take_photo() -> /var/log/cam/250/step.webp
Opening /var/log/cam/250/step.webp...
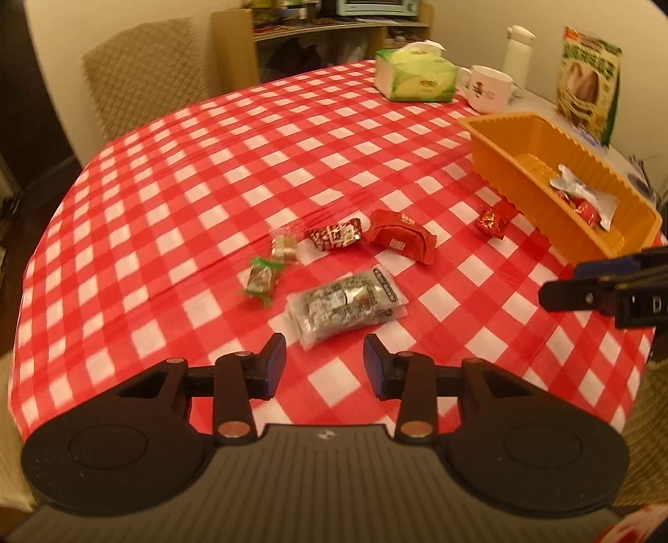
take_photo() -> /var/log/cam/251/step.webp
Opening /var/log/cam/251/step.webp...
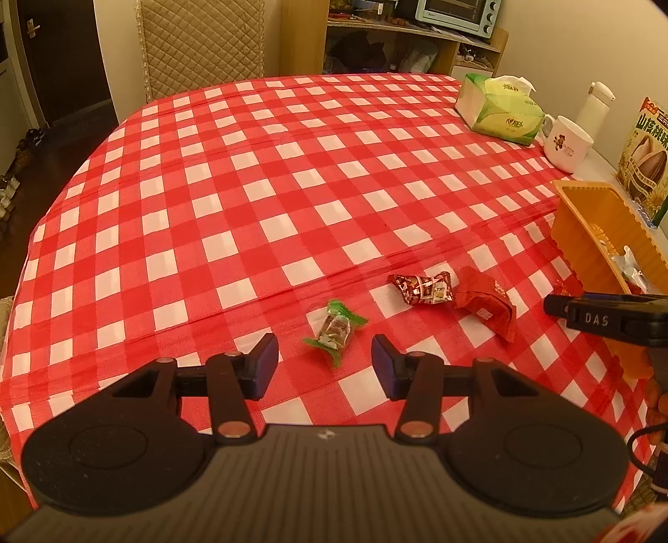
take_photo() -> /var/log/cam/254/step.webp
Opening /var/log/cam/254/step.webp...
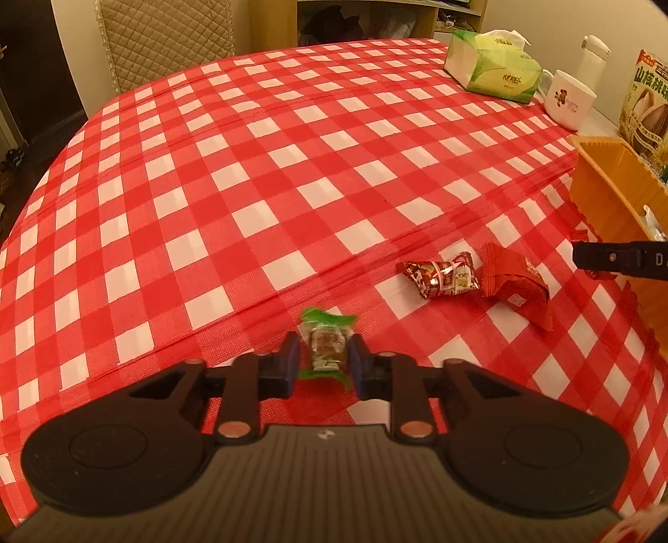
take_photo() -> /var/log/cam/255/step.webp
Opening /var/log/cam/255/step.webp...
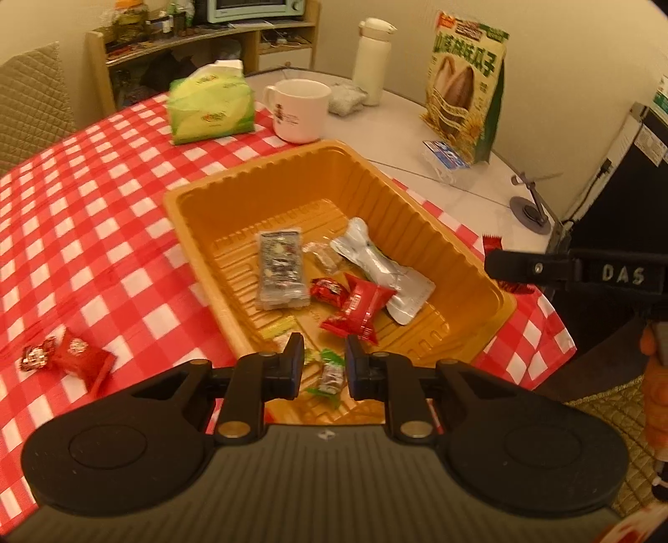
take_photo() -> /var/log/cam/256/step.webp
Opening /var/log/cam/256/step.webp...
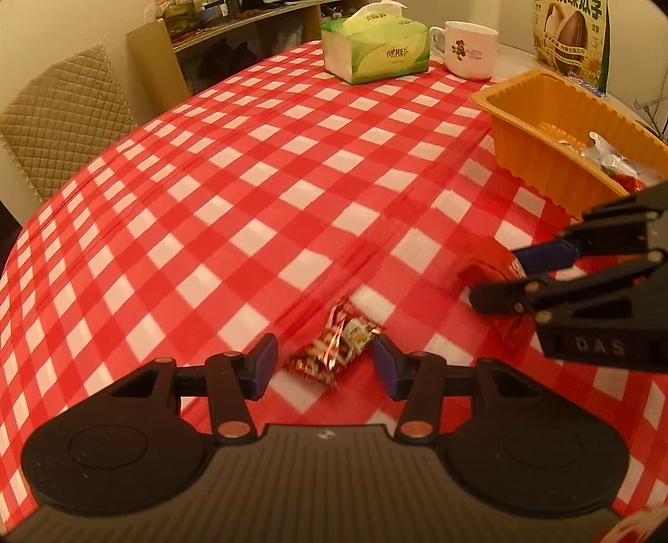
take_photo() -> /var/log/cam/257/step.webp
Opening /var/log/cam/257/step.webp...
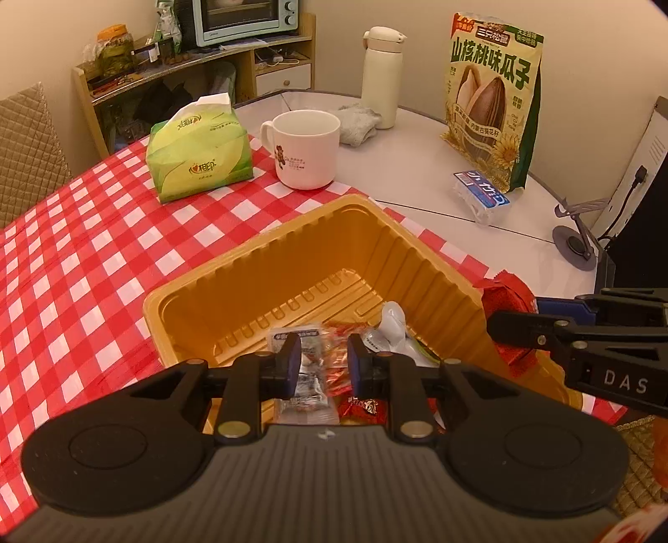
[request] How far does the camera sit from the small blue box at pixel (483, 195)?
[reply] 36.2 centimetres
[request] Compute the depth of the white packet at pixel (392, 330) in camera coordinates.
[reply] 23.9 centimetres
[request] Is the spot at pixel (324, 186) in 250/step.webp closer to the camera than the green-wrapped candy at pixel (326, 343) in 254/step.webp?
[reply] No
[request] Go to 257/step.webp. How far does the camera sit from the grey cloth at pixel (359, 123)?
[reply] 46.6 centimetres
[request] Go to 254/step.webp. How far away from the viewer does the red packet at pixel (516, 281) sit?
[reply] 17.1 centimetres
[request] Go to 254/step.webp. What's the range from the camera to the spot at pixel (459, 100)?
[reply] 36.2 centimetres
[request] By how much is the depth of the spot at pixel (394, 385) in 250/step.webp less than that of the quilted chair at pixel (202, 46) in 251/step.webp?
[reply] 69.3 centimetres
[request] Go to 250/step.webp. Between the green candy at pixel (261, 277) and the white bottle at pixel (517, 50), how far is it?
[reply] 77.3 centimetres
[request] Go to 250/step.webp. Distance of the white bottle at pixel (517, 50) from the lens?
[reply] 50.6 centimetres
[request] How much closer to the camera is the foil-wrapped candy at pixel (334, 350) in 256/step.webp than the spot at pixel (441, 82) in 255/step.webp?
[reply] 33.0 centimetres
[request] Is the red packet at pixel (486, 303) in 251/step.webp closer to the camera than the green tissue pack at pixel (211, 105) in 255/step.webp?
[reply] Yes
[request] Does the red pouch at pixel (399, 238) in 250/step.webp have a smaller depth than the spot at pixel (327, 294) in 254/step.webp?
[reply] No
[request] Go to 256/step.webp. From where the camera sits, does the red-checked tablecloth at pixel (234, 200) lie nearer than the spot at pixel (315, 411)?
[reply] No
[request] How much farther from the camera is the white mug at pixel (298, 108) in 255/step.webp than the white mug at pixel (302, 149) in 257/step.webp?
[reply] 6.3 centimetres
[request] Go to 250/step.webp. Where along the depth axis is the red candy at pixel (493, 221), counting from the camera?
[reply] 28.4 centimetres
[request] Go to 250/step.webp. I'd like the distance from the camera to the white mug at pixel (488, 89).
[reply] 44.5 centimetres
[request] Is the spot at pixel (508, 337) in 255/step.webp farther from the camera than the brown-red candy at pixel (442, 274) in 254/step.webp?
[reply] Yes
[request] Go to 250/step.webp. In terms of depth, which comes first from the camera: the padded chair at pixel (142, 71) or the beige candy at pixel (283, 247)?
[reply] The beige candy
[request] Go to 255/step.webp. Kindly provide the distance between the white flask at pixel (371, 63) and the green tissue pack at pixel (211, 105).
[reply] 33.0 centimetres
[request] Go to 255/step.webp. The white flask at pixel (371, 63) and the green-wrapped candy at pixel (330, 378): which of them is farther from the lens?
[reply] The white flask
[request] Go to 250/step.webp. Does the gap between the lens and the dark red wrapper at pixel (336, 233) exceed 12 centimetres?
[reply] Yes
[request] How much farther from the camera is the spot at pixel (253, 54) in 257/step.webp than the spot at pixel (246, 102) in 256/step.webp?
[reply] 52.2 centimetres
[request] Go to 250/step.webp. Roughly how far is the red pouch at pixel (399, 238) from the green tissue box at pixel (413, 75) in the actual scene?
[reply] 37.1 centimetres
